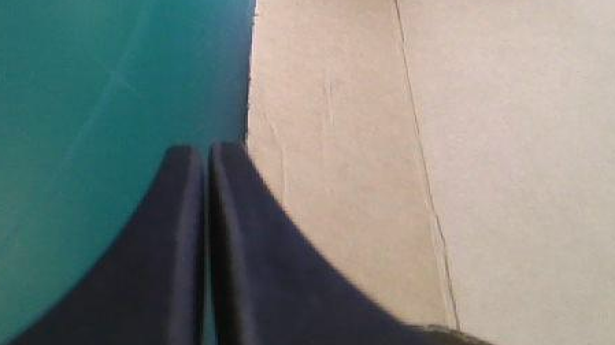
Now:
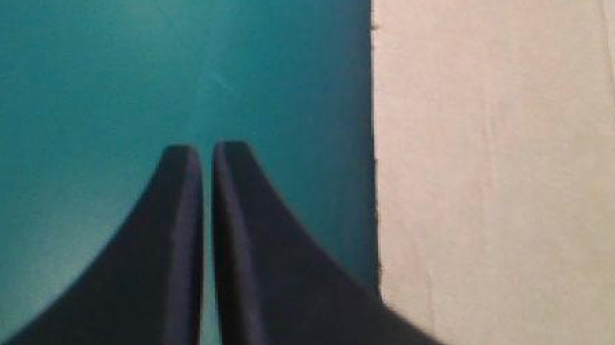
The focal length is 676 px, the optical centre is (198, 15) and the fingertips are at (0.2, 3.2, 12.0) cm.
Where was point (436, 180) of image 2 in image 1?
[290, 102]
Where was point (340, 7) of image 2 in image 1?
[224, 45]
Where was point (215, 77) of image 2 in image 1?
[123, 82]
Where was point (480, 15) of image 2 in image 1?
[325, 31]
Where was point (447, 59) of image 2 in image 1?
[302, 46]
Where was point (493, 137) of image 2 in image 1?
[330, 94]
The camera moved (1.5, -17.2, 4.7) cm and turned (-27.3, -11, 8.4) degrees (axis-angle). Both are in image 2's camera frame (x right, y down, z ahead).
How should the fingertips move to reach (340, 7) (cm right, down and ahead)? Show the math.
Match in image 1: (224, 45)
Lens distortion: small
Corrected for the turn = (224, 45) rotated by (27.3, 11, -8.4) degrees = (347, -316)
Disparity in y = -316 - 7 = -323 px
Pixels from centre = -316 - 15 = -331 px
Depth = (focal length * move down - pixels from centre * move ahead) / disparity = (676 * (-17.2) - (-331) * 4.7) / (-323) = (-11627.2 - (-1555.7)) / (-323) = -10071.5 / (-323) = 31.2 cm
Right of the camera = (x - centre x) * depth / focal length = (340 - 198) * 31.2 / 676 = 6.6 cm
Down from the camera = (y - centre y) * depth / focal length = (7 - 15) * 31.2 / 676 = -0.4 cm
Offset = (right, down, depth) - fingertips = (6.6, -0.4, 31.2) - (0.2, 3.2, 12.0) = (6.4, -3.6, 19.2) cm
Between the fingers? no
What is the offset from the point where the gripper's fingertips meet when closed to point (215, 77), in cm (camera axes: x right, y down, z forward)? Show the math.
Match in image 1: (123, 82)
Lens distortion: small
Corrected for the turn = (123, 82) rotated by (27.3, 11, -8.4) degrees = (241, -252)
Disparity in y = -252 - 77 = -329 px
Pixels from centre = -252 - 15 = -267 px
Depth = (focal length * move down - pixels from centre * move ahead) / disparity = (676 * (-17.2) - (-267) * 4.7) / (-329) = (-11627.2 - (-1254.9)) / (-329) = -10372.3 / (-329) = 31.5 cm
Right of the camera = (x - centre x) * depth / focal length = (215 - 198) * 31.5 / 676 = 0.8 cm
Down from the camera = (y - centre y) * depth / focal length = (77 - 15) * 31.5 / 676 = 2.9 cm
Offset = (right, down, depth) - fingertips = (0.8, 2.9, 31.5) - (0.2, 3.2, 12.0) = (0.6, -0.3, 19.5) cm
Between the fingers? no
